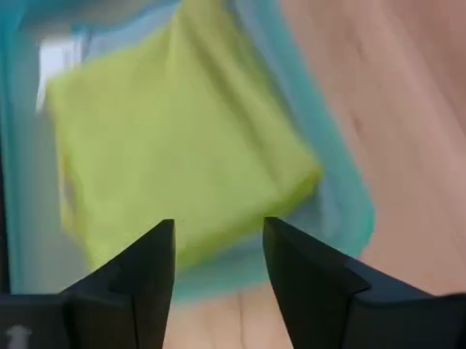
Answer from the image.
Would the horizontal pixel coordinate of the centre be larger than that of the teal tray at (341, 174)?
no
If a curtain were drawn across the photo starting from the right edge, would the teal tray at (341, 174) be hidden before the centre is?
yes
